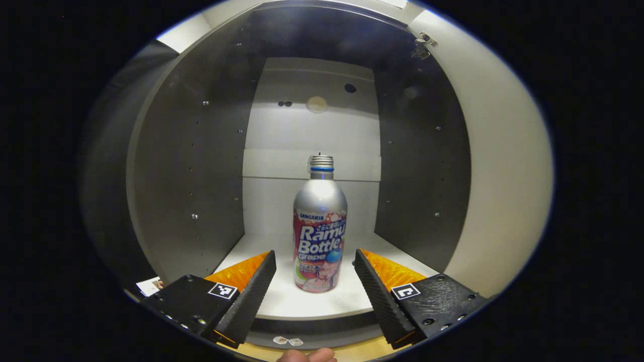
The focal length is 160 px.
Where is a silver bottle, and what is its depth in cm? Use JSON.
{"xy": [320, 231], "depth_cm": 14.9}
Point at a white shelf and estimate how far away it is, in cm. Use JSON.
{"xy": [283, 300], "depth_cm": 13.5}
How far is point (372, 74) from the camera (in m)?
0.375
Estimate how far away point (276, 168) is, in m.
0.331
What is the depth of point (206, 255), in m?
0.157
